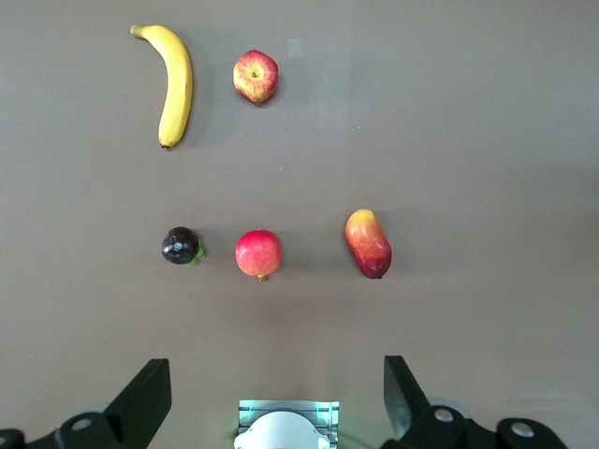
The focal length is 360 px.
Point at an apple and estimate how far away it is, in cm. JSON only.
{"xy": [256, 77], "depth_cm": 54.7}
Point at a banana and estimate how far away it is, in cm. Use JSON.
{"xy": [174, 82], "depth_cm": 55.8}
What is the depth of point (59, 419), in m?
0.725
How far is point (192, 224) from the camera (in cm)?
64.0
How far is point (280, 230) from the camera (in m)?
0.644
